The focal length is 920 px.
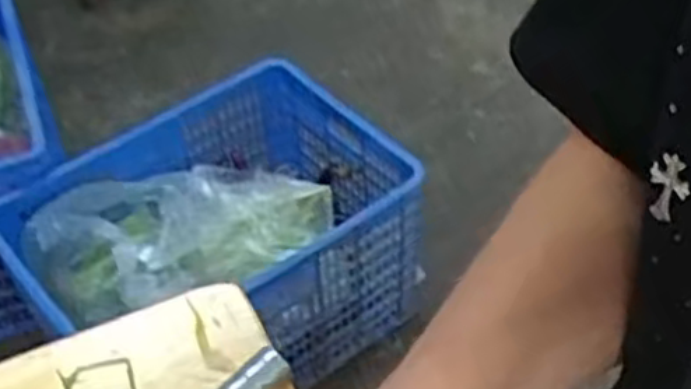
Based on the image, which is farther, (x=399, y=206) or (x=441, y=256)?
(x=441, y=256)

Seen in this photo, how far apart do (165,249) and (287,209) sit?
0.26 m

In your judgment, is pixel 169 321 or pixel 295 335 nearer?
pixel 169 321

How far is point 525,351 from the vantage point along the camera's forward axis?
343 mm

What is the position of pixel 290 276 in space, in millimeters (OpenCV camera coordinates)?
(-83, 123, 1384)

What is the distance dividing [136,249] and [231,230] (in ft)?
0.58

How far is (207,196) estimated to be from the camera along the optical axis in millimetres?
1520

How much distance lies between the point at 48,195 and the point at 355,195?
0.53 metres

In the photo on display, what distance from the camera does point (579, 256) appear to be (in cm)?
36.2

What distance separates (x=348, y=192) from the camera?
1.68 meters

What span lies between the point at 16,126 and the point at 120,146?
0.31 meters

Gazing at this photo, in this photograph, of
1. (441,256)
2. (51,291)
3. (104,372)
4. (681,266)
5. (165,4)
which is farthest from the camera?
(165,4)

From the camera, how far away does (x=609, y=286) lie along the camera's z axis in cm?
36.4

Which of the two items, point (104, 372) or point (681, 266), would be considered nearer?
point (681, 266)

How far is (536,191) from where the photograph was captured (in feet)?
1.30

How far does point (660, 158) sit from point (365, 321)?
129.5cm

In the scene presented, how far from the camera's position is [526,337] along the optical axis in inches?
13.56

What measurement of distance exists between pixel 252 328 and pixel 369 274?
0.74 meters

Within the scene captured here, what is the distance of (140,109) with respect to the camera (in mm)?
2191

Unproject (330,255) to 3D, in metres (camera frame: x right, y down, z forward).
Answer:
(-0.023, 0.094, 1.414)

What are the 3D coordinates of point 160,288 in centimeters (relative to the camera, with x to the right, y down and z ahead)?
(-28.5, 14.5, 141.7)

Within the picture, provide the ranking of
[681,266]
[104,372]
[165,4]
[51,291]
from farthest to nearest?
[165,4] > [51,291] > [104,372] > [681,266]

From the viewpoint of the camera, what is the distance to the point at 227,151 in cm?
170.2
